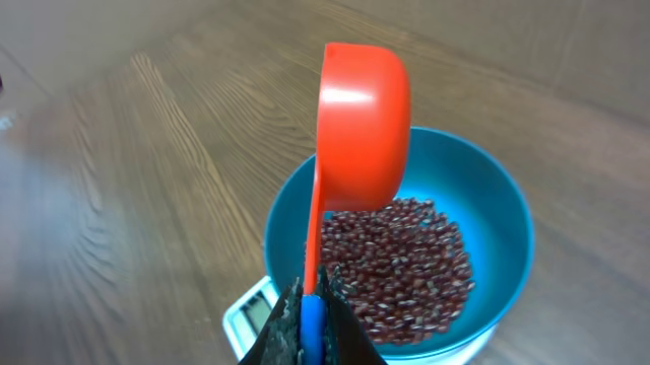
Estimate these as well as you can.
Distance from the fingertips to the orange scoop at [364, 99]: 6.1 cm.
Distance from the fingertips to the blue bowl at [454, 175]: 19.6 cm.
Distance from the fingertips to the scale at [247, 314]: 22.1 cm.
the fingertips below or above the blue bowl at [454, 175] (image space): Below.
